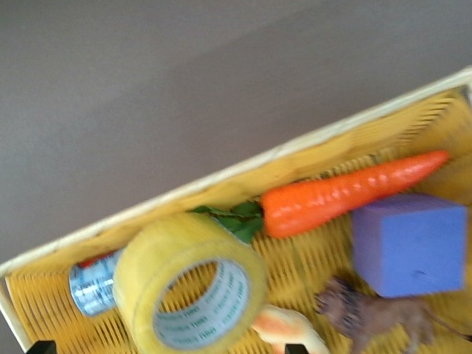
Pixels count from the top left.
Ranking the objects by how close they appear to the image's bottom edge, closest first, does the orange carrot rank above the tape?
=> No
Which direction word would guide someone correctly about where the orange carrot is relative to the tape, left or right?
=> Right
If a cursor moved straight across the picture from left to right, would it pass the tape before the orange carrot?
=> Yes
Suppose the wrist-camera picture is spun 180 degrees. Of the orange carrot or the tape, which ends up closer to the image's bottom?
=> The orange carrot
